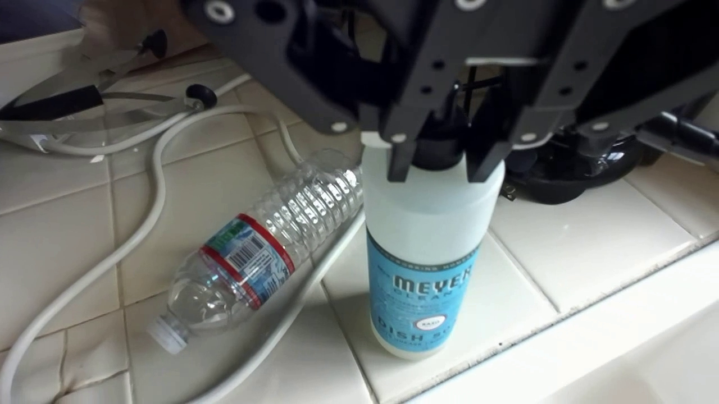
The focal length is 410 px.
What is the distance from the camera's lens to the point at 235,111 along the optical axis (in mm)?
360

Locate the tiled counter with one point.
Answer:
(585,235)

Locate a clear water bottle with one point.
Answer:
(246, 260)
